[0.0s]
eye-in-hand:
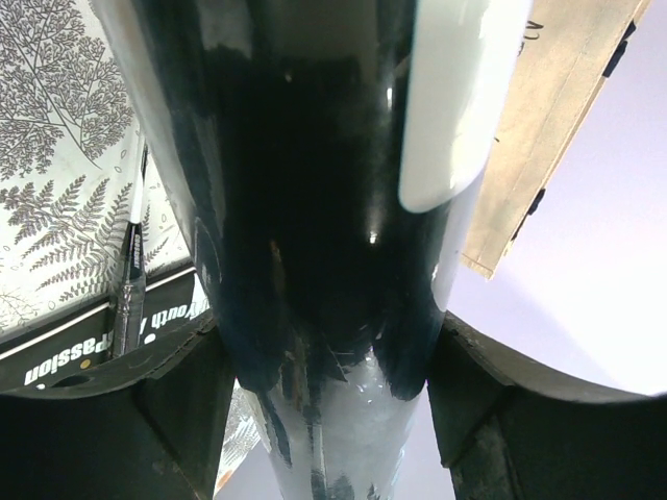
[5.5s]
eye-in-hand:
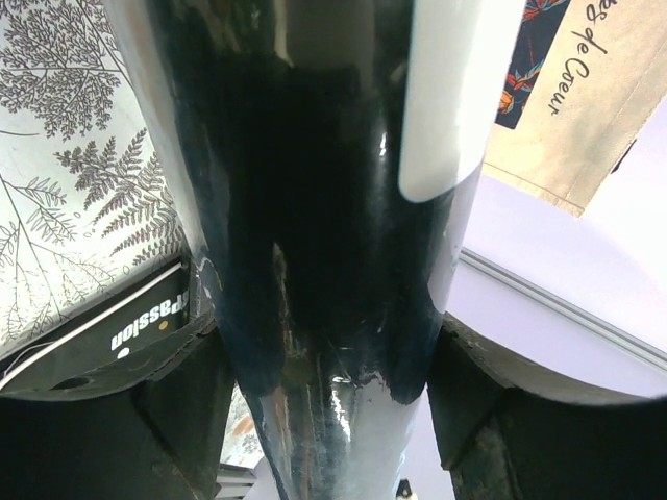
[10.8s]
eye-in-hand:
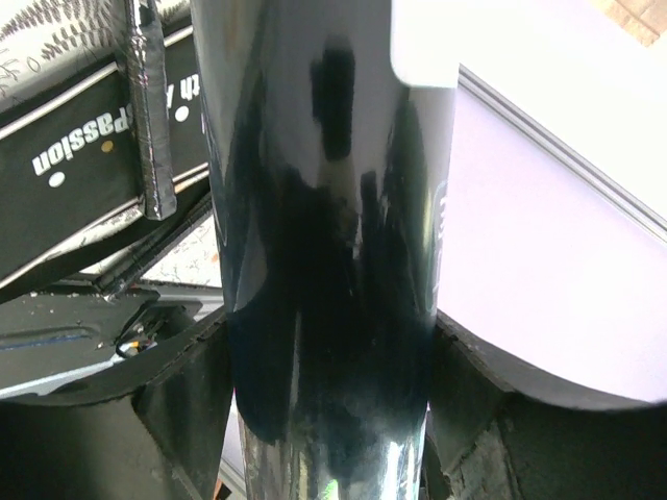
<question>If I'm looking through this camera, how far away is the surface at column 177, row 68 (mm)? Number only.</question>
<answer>276</answer>
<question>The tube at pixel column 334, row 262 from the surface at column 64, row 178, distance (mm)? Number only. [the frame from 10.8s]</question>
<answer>253</answer>
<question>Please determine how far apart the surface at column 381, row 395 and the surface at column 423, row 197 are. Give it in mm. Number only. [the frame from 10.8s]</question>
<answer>48</answer>
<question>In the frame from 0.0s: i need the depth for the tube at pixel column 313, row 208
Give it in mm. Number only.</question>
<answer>69</answer>
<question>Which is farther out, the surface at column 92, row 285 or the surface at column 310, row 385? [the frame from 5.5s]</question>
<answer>surface at column 92, row 285</answer>
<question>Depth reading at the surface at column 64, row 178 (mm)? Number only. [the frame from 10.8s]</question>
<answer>260</answer>
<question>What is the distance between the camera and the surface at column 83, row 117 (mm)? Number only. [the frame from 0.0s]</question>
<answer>262</answer>
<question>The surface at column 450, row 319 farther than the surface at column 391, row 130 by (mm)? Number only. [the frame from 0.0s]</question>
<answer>55</answer>
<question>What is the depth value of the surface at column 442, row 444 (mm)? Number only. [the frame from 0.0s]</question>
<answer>115</answer>
